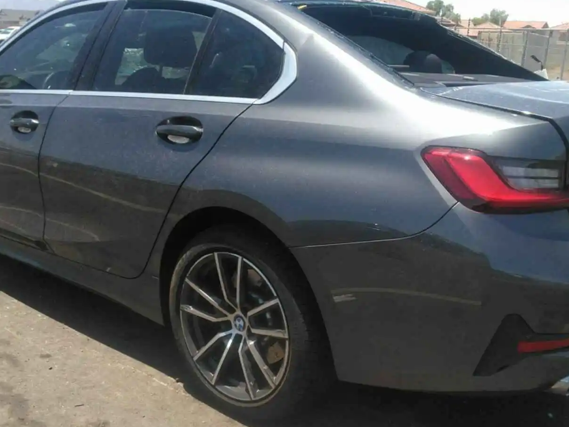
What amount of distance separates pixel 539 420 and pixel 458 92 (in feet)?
4.63

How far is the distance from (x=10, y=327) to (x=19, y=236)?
0.47m

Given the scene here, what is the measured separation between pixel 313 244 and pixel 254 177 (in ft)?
1.15

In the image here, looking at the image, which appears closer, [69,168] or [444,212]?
[444,212]

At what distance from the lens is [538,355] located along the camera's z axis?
2.23 metres

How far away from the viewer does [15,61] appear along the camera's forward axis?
3.98m

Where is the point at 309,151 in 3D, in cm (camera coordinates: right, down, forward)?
(9, -22, 251)

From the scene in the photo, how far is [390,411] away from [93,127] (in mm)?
1819

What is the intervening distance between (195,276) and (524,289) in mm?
1348

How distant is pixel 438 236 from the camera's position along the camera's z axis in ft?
7.29

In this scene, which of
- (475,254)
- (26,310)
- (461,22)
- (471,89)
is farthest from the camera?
(461,22)

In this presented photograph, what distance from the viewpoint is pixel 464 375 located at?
7.53 feet

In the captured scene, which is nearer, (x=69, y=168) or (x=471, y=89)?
(x=471, y=89)

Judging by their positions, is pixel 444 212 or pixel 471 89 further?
pixel 471 89

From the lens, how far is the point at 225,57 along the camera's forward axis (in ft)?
9.75

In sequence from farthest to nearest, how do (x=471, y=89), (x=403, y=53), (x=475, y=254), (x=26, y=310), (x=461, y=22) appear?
(x=461, y=22) > (x=26, y=310) > (x=403, y=53) > (x=471, y=89) > (x=475, y=254)

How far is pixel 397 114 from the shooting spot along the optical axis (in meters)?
2.39

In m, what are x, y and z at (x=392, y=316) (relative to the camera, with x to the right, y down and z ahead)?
(0.36, 0.34, 2.36)

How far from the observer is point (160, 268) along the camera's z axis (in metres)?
3.07

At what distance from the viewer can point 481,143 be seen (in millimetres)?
2222

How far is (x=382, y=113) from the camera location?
7.94 feet

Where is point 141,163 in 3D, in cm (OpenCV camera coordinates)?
(-60, -21, 303)

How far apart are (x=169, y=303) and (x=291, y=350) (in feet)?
2.26
